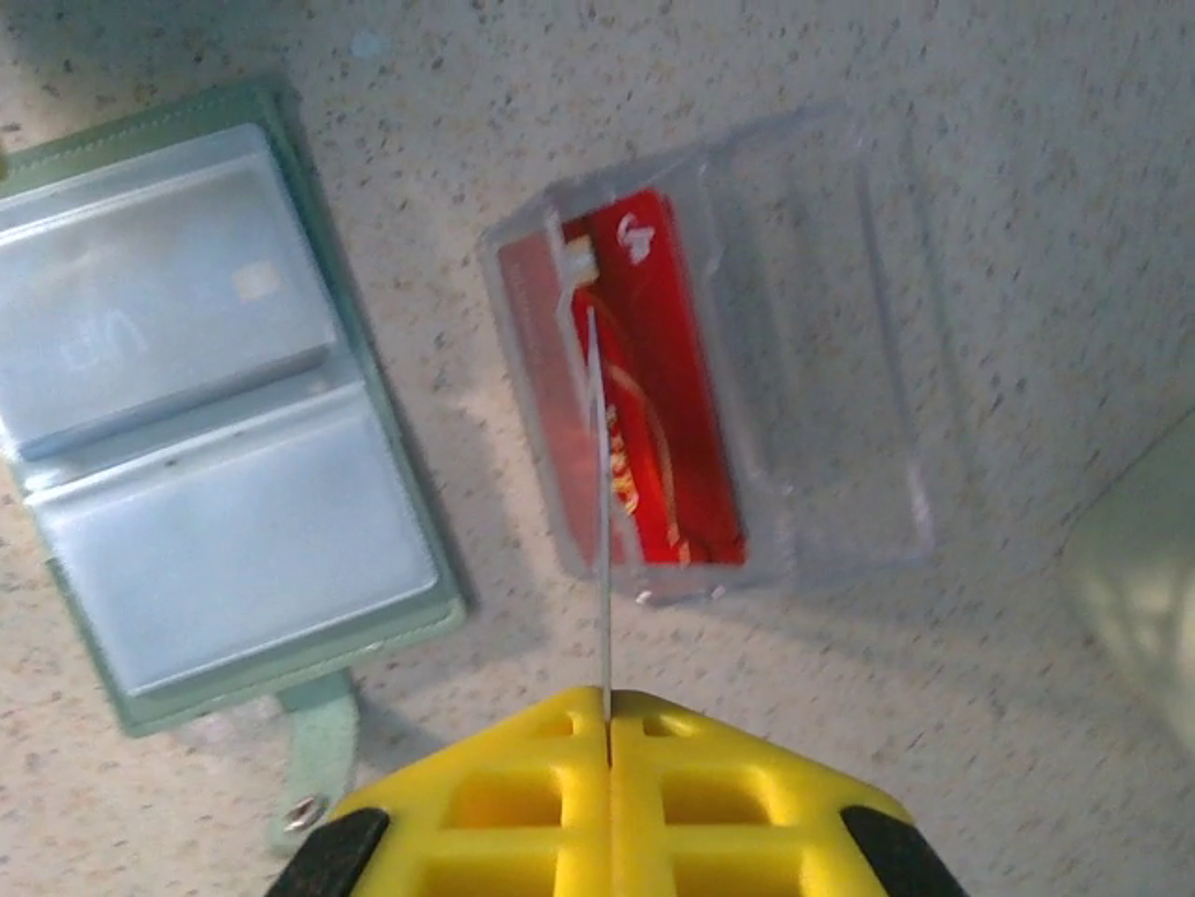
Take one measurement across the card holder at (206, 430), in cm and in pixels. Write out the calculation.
True size ≈ 10.1 cm
Opposite edges: (44, 539), (397, 411)
Apparent size = √((397 − 44)² + (539 − 411)²) = 375 px
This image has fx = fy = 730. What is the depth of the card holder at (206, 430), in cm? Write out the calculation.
Distance from the camera = focal length × true size / apparent size = 730 × 10.1 / 375 = 19.7 cm
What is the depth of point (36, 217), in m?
0.185
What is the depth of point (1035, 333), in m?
0.228
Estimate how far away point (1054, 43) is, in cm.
21.7
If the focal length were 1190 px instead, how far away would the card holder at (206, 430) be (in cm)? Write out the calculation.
Distance from the camera = focal length × true size / apparent size = 1190 × 10.1 / 375 = 32.1 cm
